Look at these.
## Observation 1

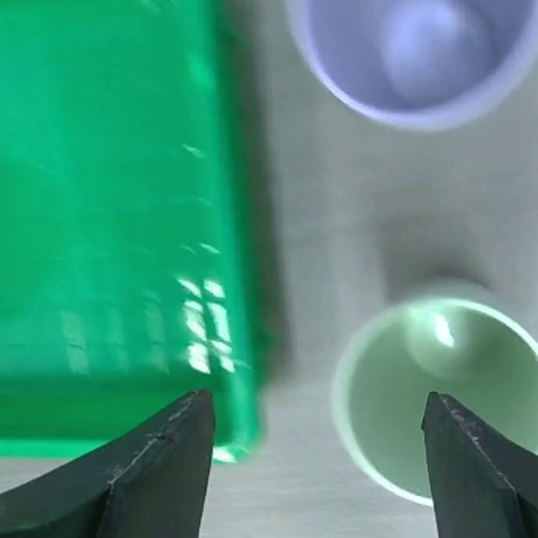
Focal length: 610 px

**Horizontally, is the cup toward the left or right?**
right

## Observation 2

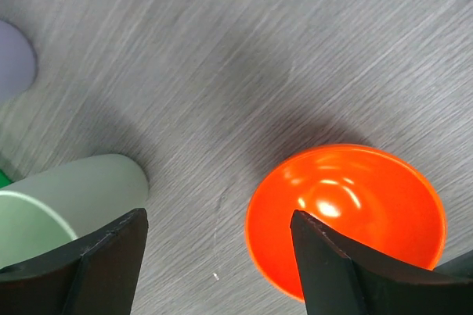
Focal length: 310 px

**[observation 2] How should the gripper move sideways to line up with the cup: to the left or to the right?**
left

